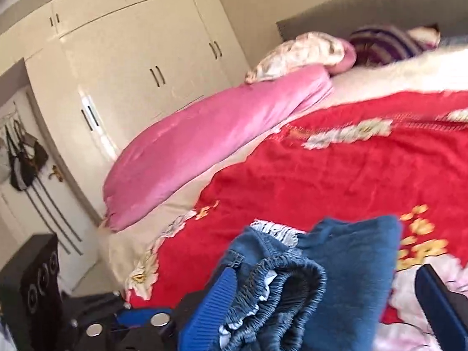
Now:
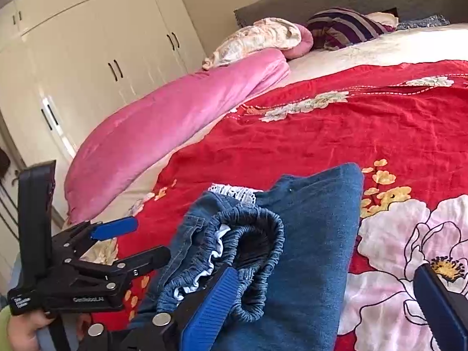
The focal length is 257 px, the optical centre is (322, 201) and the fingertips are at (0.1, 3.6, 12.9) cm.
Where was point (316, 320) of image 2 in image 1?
out of view
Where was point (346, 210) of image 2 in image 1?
[382, 265]
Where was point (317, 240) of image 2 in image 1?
[353, 291]
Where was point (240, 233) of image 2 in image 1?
[284, 279]
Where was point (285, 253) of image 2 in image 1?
[323, 301]
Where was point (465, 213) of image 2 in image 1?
out of view
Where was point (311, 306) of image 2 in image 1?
out of view
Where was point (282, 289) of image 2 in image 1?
[317, 335]
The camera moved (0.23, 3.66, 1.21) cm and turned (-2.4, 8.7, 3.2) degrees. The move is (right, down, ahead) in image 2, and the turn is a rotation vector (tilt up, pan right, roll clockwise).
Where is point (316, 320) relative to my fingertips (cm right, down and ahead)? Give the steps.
Match in image 1: out of view, so can't triangulate
Depth by eye ≈ 15.6 cm
Right of the camera ≈ -0.4 cm
Down from the camera ≈ 7.8 cm
Offset = (right, down, depth) - fingertips = (-0.4, 7.8, 15.6) - (0.1, 3.6, 12.9) = (-0.5, 4.2, 2.7) cm
Between the fingers? no
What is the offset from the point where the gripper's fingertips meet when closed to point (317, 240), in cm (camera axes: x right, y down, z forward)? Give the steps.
Match in image 1: (353, 291)
Lens distortion: too large to triangulate
Depth by eye ≈ 19.6 cm
Right of the camera = (x - centre x) · depth / focal length = (317 - 322) · 19.6 / 257 = -0.4 cm
Down from the camera = (y - centre y) · depth / focal length = (240 - 201) · 19.6 / 257 = 3.0 cm
Offset = (right, down, depth) - fingertips = (-0.4, 3.0, 19.6) - (0.1, 3.6, 12.9) = (-0.5, -0.6, 6.7) cm
Between the fingers? no
